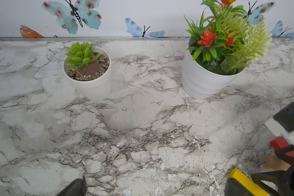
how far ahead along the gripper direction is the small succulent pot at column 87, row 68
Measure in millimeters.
222 mm

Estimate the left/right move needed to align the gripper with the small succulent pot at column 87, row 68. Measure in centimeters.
Left: 12.8 cm

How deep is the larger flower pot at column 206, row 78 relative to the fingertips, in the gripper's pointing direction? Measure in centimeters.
21.5 cm

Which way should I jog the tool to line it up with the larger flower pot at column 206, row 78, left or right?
Right

